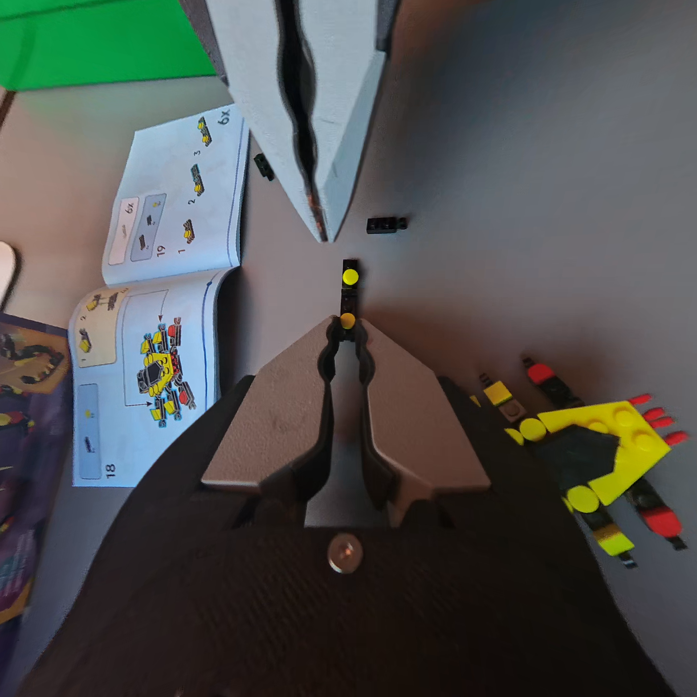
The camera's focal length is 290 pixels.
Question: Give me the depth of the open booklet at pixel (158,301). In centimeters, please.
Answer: Its depth is about 16.6cm.

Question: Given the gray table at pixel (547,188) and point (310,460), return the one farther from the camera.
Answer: The gray table at pixel (547,188) is deeper.

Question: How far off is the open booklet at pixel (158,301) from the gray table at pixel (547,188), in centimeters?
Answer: It's about 21.6cm.

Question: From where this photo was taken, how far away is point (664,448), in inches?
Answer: Estimated at 3.4in.

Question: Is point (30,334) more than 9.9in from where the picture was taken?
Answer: No

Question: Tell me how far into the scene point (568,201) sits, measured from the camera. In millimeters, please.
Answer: Its depth is about 145mm.

